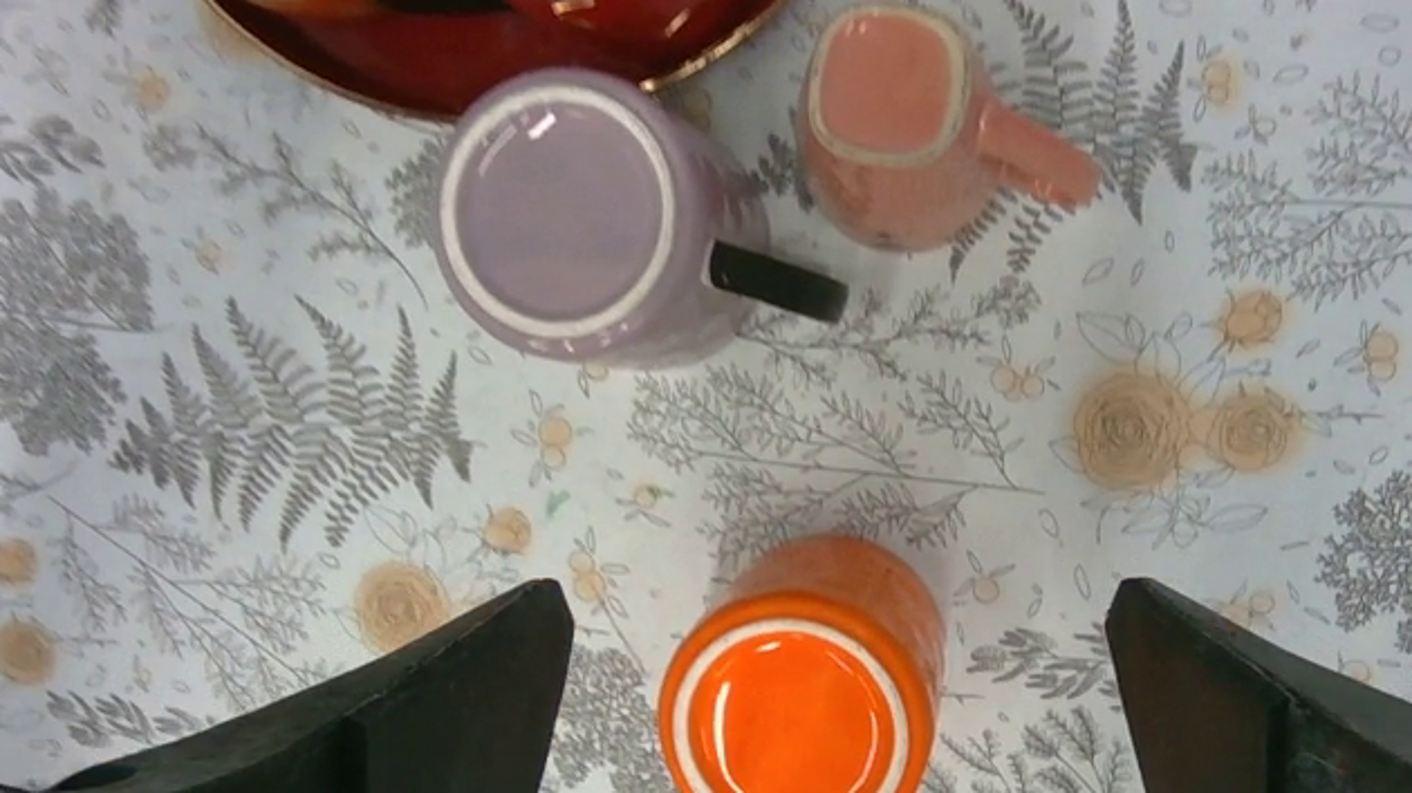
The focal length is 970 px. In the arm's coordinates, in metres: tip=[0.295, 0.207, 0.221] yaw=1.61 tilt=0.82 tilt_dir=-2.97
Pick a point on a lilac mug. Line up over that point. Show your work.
Lilac mug: at (606, 267)
Where the gripper would land: (926, 496)
Error right in the image ≈ -0.083 m
Error up in the image ≈ 0.071 m
Image right, in the arm's axes = (cos(yaw), sin(yaw)) = (cos(1.61), sin(1.61)) = (-0.039, 0.999)
Image up, in the arm's axes = (-sin(yaw), cos(yaw)) = (-0.999, -0.039)
Move = error right * image right + error up * image up = -0.083 * (-0.039, 0.999) + 0.071 * (-0.999, -0.039) = (-0.068, -0.086) m
New position = tip + move = (0.295, 0.207) + (-0.068, -0.086) = (0.227, 0.121) m
Length of the move = sqrt((-0.068)^2 + (-0.086)^2) = 0.110 m
Lined up before the move (within 0.02 m)? 0.110 >= 0.02, so no
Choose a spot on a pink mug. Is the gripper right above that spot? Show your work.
Pink mug: at (915, 144)
Where the gripper would land: (926, 496)
Error right in the image ≈ 0.004 m
Error up in the image ≈ 0.102 m
Image right, in the arm's axes = (cos(yaw), sin(yaw)) = (cos(1.61), sin(1.61)) = (-0.039, 0.999)
Image up, in the arm's axes = (-sin(yaw), cos(yaw)) = (-0.999, -0.039)
Move = error right * image right + error up * image up = 0.004 * (-0.039, 0.999) + 0.102 * (-0.999, -0.039) = (-0.102, 0.000) m
New position = tip + move = (0.295, 0.207) + (-0.102, 0.000) = (0.193, 0.207) m
Length of the move = sqrt((-0.102)^2 + 0.000^2) = 0.102 m
Lined up (within 0.02 m)? 0.102 >= 0.02, so no
